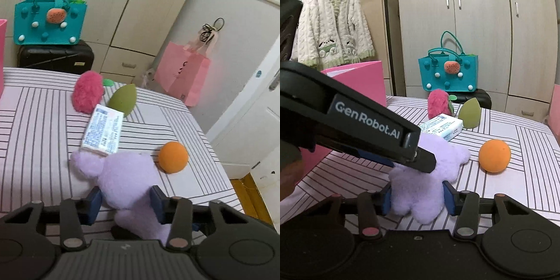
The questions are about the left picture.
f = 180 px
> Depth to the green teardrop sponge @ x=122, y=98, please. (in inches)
10.3 inches.
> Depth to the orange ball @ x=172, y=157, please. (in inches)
8.7 inches.
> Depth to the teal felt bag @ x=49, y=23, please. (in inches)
21.7 inches.
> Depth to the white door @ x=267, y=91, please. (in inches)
24.3 inches.
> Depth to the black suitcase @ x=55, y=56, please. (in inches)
25.9 inches.
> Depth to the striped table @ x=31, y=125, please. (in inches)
7.9 inches.
